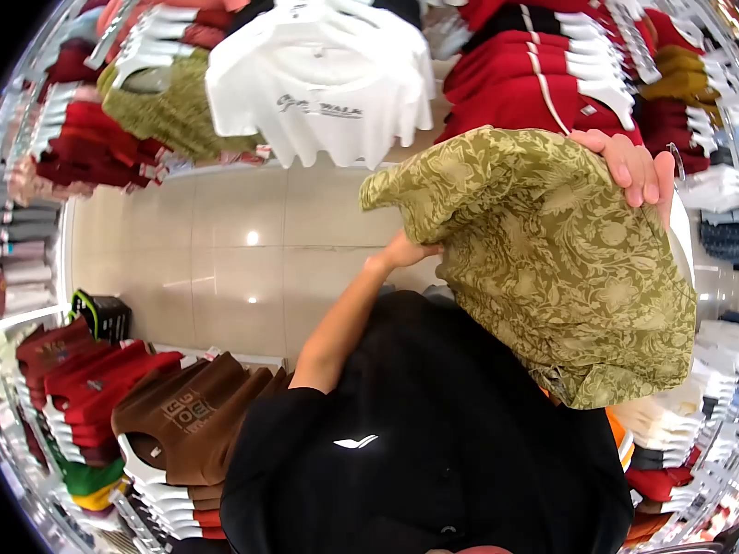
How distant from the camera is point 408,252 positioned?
0.53 m

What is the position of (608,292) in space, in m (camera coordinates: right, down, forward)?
(0.197, 0.013, 0.177)

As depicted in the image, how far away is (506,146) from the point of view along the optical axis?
0.14 meters

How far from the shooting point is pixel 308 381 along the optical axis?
372 millimetres

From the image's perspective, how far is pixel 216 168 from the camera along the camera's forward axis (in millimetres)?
1397

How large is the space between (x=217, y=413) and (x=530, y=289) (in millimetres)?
844

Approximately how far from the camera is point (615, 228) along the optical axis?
0.15m

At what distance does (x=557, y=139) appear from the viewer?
0.13 m

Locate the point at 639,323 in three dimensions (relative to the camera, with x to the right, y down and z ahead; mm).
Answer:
(258, 45, 180)

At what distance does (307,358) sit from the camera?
0.40 metres

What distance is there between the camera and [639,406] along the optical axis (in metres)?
0.59

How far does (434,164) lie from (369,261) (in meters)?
0.35

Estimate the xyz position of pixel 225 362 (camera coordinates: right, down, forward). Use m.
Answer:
(-0.564, 0.323, 0.978)

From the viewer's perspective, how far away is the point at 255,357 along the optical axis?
1449mm
